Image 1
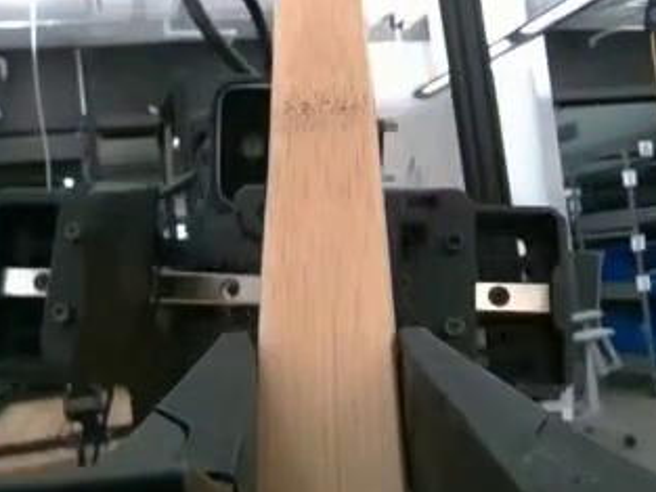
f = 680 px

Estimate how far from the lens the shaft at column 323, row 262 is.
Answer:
around 0.12m
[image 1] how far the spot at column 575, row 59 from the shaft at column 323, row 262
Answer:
around 5.82m
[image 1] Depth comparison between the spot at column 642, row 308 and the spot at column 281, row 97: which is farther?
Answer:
the spot at column 642, row 308
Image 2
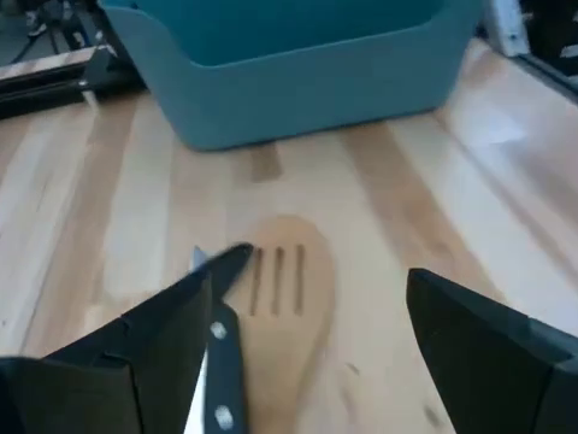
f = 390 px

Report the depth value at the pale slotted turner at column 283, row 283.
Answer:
around 0.22m
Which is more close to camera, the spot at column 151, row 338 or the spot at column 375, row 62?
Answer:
the spot at column 151, row 338
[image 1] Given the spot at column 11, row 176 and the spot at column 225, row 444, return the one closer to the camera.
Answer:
the spot at column 225, row 444
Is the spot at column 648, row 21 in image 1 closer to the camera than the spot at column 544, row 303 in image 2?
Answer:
no
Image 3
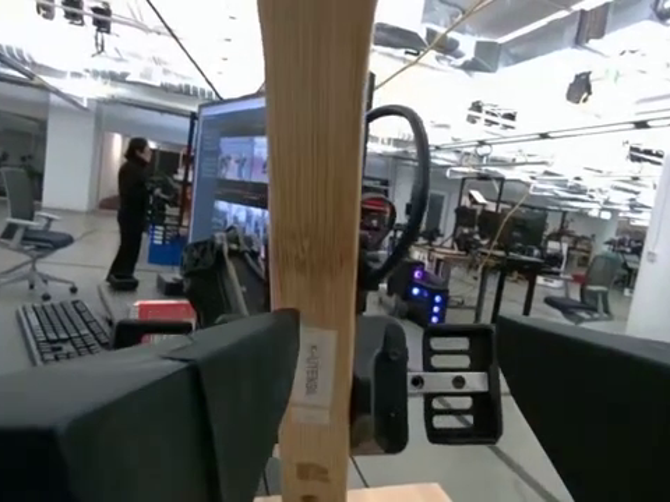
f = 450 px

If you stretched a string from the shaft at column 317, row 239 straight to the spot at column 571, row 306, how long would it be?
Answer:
around 5.65m
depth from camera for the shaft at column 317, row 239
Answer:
around 0.11m
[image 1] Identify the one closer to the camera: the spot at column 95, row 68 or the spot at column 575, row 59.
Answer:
the spot at column 95, row 68
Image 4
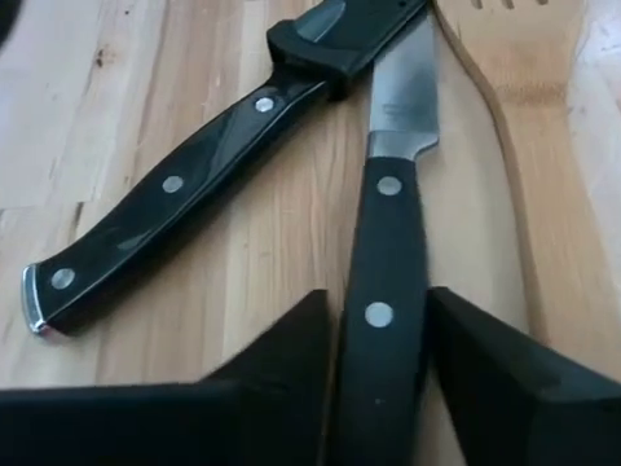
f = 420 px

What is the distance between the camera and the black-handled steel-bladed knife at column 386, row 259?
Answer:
around 0.10m
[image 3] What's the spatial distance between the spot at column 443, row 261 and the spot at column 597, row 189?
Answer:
around 2.02m
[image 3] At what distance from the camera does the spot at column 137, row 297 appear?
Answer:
around 1.19m
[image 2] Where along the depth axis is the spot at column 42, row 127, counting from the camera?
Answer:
around 0.41m
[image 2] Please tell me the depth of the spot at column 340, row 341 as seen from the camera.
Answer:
around 0.19m
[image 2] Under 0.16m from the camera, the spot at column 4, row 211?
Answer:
no
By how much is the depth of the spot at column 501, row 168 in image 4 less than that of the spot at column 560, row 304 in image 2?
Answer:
0.08m
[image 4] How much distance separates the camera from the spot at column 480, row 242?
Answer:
around 0.11m
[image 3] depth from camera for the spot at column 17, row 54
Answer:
around 4.92m
